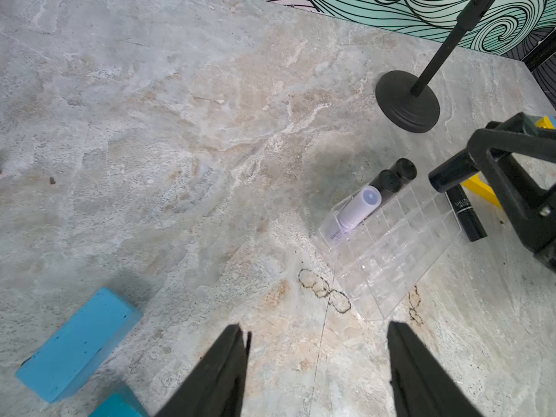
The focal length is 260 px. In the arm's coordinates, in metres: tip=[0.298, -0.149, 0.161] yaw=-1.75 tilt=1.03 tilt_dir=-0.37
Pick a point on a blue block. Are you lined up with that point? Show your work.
Blue block: at (77, 343)
Where the gripper would land if lowered straight down: (263, 345)
Gap right in the picture ≈ -0.122 m
Gap up in the picture ≈ -0.001 m
Picture right, in the arm's axes = (cos(yaw), sin(yaw)) = (cos(-1.75), sin(-1.75)) = (-0.178, -0.984)
Picture up, in the arm's axes = (-sin(yaw), cos(yaw)) = (0.984, -0.178)
Move = gap right · picture right + gap up · picture up = -0.122 · (-0.178, -0.984) + (-0.001) · (0.984, -0.178) = (0.021, 0.120) m
Goal = tip + move = (0.298, -0.149) + (0.021, 0.120) = (0.319, -0.029) m
Length of the move = √(0.021² + 0.120²) = 0.122 m
Lined up (within 0.02 m)? 0.122 ≥ 0.02, so no
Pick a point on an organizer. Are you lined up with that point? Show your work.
Organizer: at (389, 258)
Where the gripper would land if lowered straight down: (263, 345)
Gap right in the picture ≈ 0.133 m
Gap up in the picture ≈ 0.080 m
Picture right, in the arm's axes = (cos(yaw), sin(yaw)) = (cos(-1.75), sin(-1.75)) = (-0.178, -0.984)
Picture up, in the arm's axes = (-sin(yaw), cos(yaw)) = (0.984, -0.178)
Move = gap right · picture right + gap up · picture up = 0.133 · (-0.178, -0.984) + 0.080 · (0.984, -0.178) = (0.055, -0.145) m
Goal = tip + move = (0.298, -0.149) + (0.055, -0.145) = (0.353, -0.294) m
Length of the move = √(0.055² + (-0.145)²) = 0.155 m
Lined up (within 0.02 m)? 0.155 ≥ 0.02, so no
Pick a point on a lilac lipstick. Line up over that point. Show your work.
Lilac lipstick: at (358, 207)
Where the gripper would land if lowered straight down: (263, 345)
Gap right in the picture ≈ 0.049 m
Gap up in the picture ≈ 0.082 m
Picture right, in the arm's axes = (cos(yaw), sin(yaw)) = (cos(-1.75), sin(-1.75)) = (-0.178, -0.984)
Picture up, in the arm's axes = (-sin(yaw), cos(yaw)) = (0.984, -0.178)
Move = gap right · picture right + gap up · picture up = 0.049 · (-0.178, -0.984) + 0.082 · (0.984, -0.178) = (0.072, -0.063) m
Goal = tip + move = (0.298, -0.149) + (0.072, -0.063) = (0.370, -0.212) m
Length of the move = √(0.072² + (-0.063)²) = 0.096 m
Lined up before moving (within 0.02 m)? 0.096 ≥ 0.02, so no
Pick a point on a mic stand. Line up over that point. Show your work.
Mic stand: at (406, 102)
Where the gripper would land if lowered straight down: (263, 345)
Gap right in the picture ≈ 0.183 m
Gap up in the picture ≈ 0.300 m
Picture right, in the arm's axes = (cos(yaw), sin(yaw)) = (cos(-1.75), sin(-1.75)) = (-0.178, -0.984)
Picture up, in the arm's axes = (-sin(yaw), cos(yaw)) = (0.984, -0.178)
Move = gap right · picture right + gap up · picture up = 0.183 · (-0.178, -0.984) + 0.300 · (0.984, -0.178) = (0.263, -0.233) m
Goal = tip + move = (0.298, -0.149) + (0.263, -0.233) = (0.561, -0.382) m
Length of the move = √(0.263² + (-0.233)²) = 0.351 m
Lined up before moving (within 0.02 m)? 0.351 ≥ 0.02, so no
